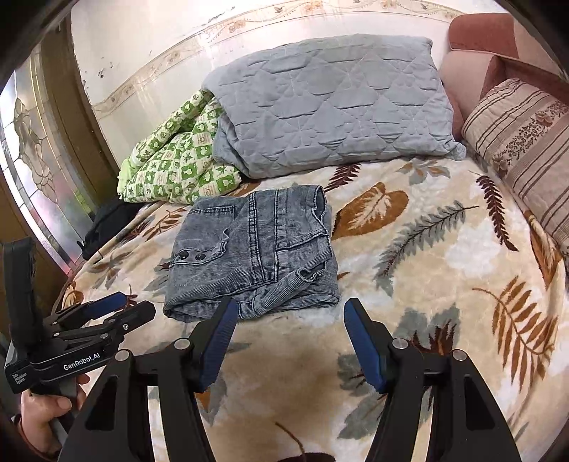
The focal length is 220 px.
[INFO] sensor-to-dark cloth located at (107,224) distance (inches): 20.7
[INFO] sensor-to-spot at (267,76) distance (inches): 16.1
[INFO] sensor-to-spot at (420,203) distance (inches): 13.0
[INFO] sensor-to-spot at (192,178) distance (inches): 19.0
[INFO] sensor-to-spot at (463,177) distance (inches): 13.6
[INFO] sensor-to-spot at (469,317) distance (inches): 6.8
